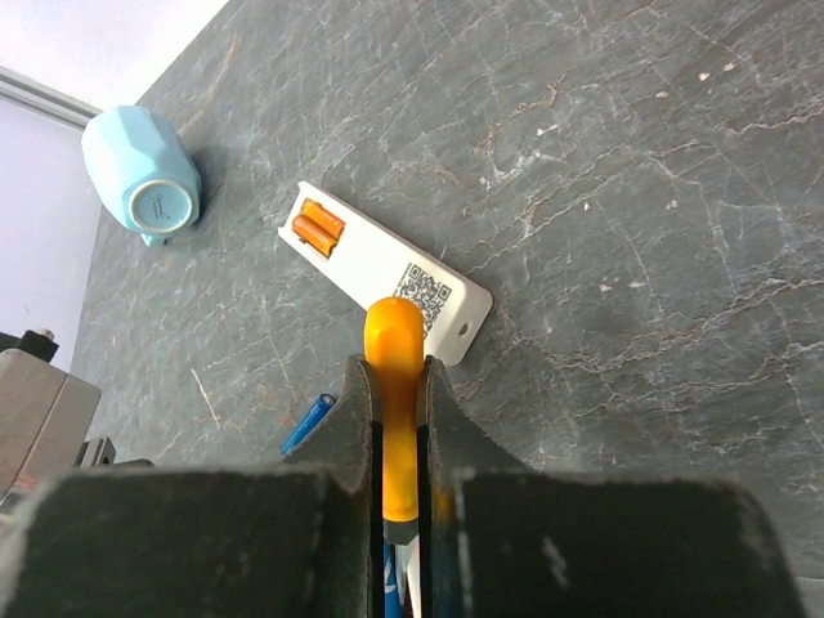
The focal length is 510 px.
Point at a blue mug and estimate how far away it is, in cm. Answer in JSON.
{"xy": [144, 177], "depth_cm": 37.7}
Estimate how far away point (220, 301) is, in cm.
37.3
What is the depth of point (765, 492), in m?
0.134
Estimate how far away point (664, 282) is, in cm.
16.3
